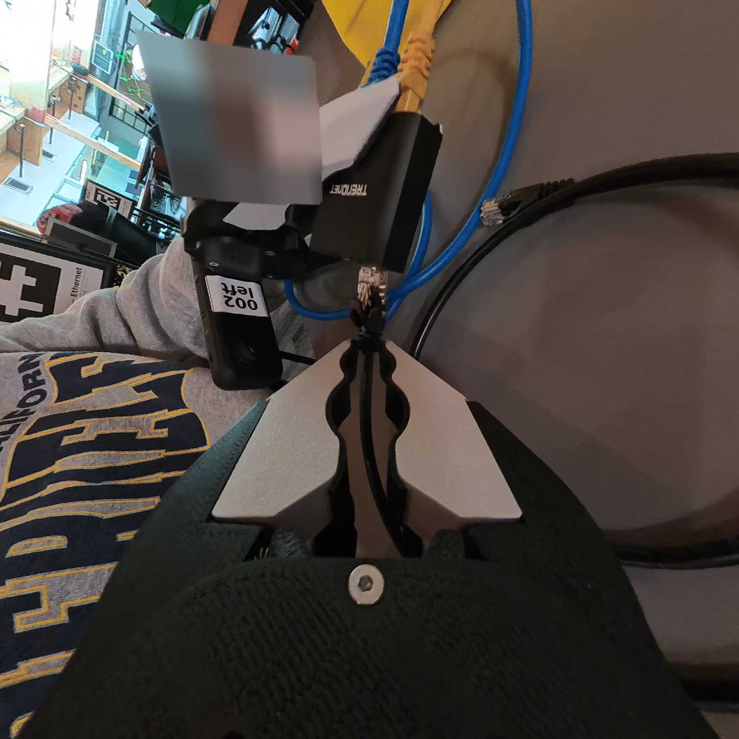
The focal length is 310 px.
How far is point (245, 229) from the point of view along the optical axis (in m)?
0.170

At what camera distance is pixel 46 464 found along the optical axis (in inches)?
9.52

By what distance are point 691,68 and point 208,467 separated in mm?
211

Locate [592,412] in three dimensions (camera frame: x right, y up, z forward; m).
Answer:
(0.083, -0.016, 0.115)

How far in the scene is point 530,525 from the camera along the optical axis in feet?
0.205

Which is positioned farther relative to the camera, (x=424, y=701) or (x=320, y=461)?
(x=320, y=461)

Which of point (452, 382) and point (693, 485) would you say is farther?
point (452, 382)

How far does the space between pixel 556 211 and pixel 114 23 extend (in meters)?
6.783

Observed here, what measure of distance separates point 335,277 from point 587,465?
0.224 metres

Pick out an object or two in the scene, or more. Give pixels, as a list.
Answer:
- black cord (366,420)

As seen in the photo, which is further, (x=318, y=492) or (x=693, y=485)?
(x=693, y=485)

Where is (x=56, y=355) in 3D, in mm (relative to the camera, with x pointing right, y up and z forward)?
(-289, 13, 287)

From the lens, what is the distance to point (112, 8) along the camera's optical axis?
392.8 cm

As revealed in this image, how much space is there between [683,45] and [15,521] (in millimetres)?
432

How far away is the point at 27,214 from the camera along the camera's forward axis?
434.4cm

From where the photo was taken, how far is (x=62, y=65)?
4.372 metres

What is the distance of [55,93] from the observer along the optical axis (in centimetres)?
462.9

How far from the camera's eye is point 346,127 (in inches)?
4.46
